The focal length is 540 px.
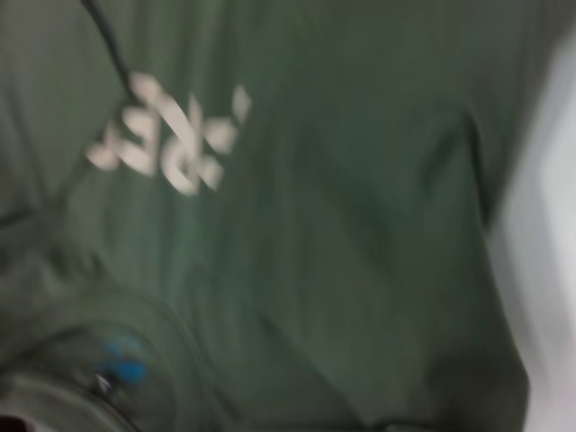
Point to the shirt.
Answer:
(342, 226)

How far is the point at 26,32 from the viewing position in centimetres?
38.6

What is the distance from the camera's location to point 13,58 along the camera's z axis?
0.393m
